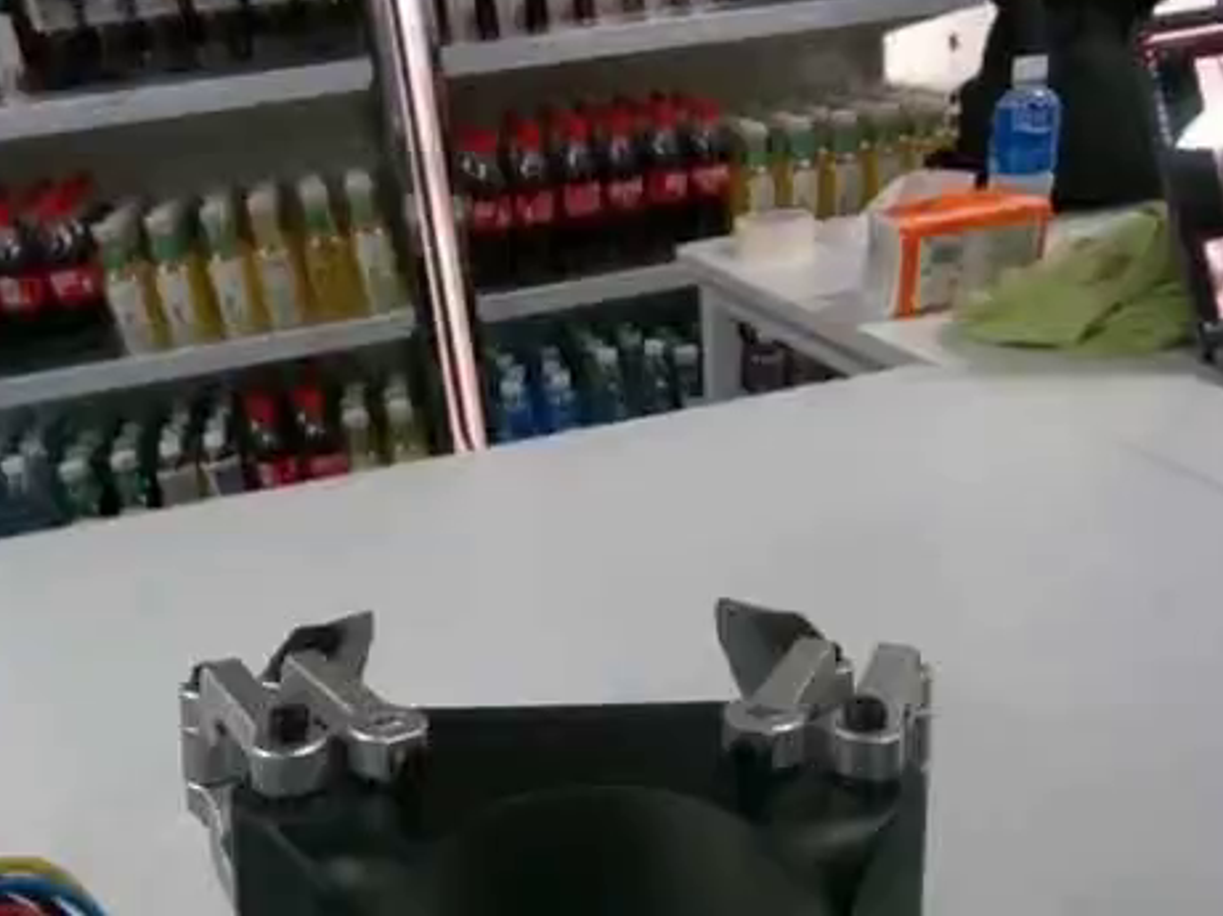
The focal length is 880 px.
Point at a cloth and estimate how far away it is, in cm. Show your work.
Location: (1096, 304)
Edges: (1054, 249), (1106, 354)
Size in pixels = sqrt((1106 - 1054)^2 + (354 - 249)^2) = 117 px
Actual size ≈ 9.4 cm
Depth = focal length * actual size / size in pixels = 880 * 9.4 / 117 = 70.7 cm
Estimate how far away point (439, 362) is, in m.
1.259
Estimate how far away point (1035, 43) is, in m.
1.122
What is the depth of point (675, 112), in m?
1.402
